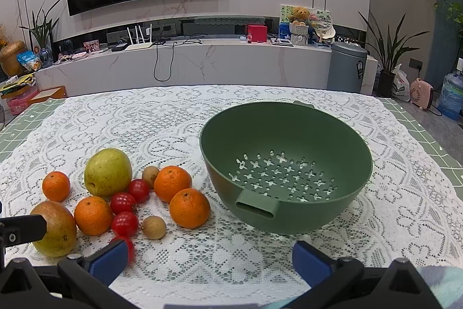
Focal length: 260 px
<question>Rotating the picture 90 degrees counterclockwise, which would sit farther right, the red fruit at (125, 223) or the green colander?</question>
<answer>The red fruit</answer>
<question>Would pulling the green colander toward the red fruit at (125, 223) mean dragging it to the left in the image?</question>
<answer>Yes</answer>
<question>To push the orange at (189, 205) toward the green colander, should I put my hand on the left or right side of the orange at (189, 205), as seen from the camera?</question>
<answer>Left</answer>
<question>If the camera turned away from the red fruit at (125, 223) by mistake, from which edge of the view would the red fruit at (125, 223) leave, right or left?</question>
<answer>Left</answer>
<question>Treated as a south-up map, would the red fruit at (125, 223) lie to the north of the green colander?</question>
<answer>Yes</answer>
